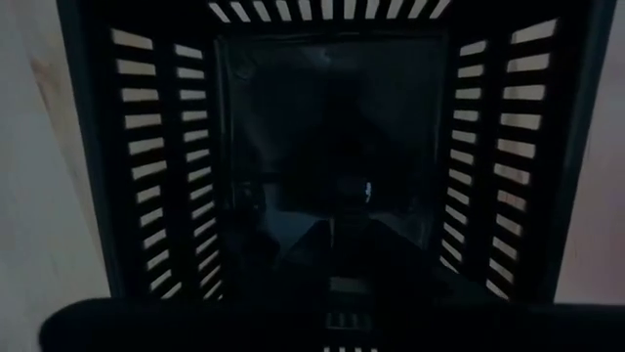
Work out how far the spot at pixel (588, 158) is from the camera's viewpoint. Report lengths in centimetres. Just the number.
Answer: 11.7
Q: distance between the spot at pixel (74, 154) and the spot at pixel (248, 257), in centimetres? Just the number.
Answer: 8.5
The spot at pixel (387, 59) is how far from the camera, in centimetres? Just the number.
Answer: 10.9
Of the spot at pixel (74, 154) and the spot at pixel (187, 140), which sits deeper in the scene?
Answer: spot at pixel (74, 154)
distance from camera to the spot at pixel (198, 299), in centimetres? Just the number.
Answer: 11.0
